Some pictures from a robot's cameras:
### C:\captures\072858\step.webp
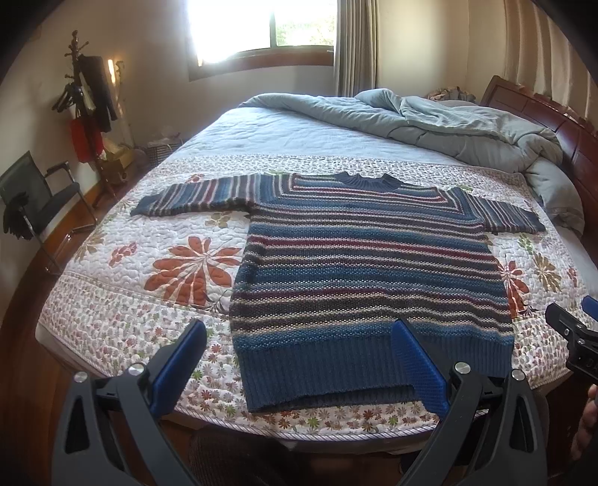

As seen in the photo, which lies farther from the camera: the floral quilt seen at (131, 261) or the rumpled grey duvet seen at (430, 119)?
The rumpled grey duvet.
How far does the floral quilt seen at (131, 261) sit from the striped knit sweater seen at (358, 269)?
43.6 cm.
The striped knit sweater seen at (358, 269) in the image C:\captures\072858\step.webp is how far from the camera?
36.0 cm.
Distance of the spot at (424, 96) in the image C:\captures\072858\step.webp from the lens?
149.7 cm.
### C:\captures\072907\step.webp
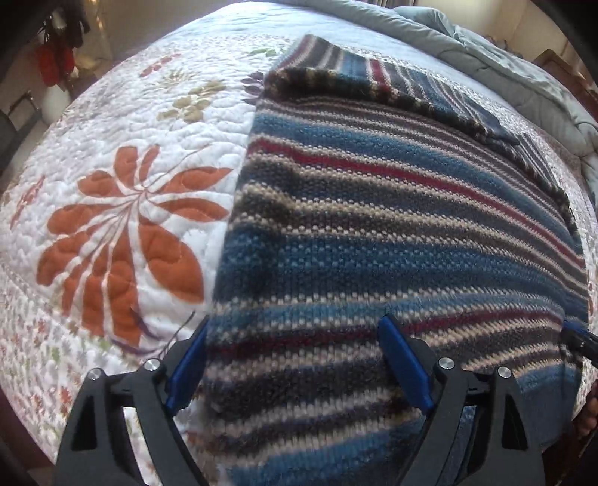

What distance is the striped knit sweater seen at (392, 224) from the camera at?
13.1 cm.
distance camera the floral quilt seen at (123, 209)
11.9 cm.
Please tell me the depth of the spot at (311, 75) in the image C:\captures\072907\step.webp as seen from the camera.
17.1 cm.
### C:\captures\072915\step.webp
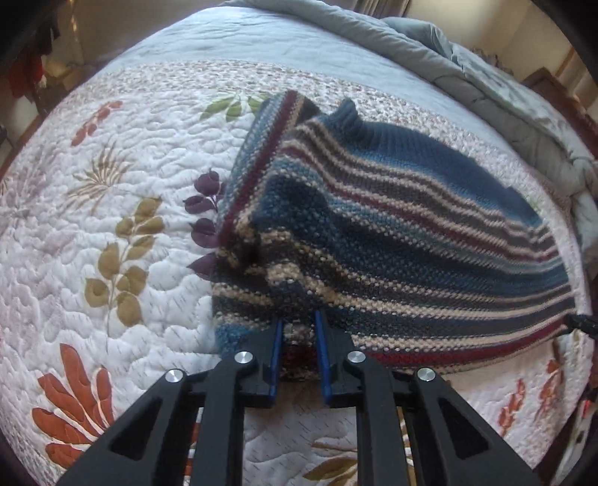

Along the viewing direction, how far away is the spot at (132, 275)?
12.2 cm.
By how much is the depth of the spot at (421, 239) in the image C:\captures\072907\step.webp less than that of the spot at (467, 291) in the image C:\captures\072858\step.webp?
18.7 cm.
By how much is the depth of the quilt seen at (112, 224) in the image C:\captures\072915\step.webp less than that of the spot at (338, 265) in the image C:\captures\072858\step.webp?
23.6 cm.
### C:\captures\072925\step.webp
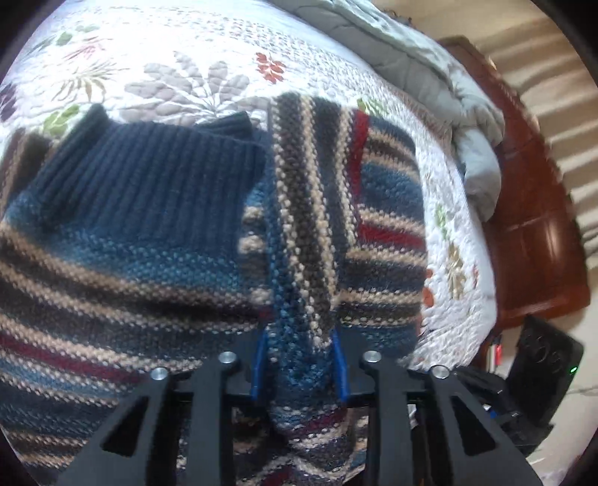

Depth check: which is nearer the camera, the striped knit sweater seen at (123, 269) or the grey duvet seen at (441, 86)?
The striped knit sweater.
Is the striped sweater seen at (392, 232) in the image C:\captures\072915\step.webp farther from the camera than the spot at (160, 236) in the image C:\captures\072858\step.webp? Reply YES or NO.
NO.
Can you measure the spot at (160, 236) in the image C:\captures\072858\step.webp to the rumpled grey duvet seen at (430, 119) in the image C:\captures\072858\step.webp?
112.6 cm.
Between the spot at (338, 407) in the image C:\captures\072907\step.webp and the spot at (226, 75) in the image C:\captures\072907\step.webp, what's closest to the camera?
The spot at (338, 407) in the image C:\captures\072907\step.webp.
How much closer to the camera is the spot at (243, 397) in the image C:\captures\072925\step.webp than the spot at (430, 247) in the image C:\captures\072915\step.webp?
8.9 cm.
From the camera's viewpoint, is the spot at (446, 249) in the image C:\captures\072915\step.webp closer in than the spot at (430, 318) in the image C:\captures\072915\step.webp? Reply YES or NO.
NO.
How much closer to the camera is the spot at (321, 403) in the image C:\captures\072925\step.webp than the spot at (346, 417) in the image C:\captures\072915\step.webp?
2.2 cm.
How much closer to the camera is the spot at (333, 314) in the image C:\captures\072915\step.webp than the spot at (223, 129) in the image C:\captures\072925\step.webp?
4.2 cm.
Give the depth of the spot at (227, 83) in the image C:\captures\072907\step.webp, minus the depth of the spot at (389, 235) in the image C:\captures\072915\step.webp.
5.1 cm.
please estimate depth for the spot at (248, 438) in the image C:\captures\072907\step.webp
7.9 cm.
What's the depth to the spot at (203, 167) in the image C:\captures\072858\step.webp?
69.6 cm.
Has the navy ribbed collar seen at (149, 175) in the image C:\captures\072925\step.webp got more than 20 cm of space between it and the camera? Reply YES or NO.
NO.
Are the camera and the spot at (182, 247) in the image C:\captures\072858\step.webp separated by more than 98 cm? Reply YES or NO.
NO.
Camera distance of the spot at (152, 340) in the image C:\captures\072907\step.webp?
9.9 cm.
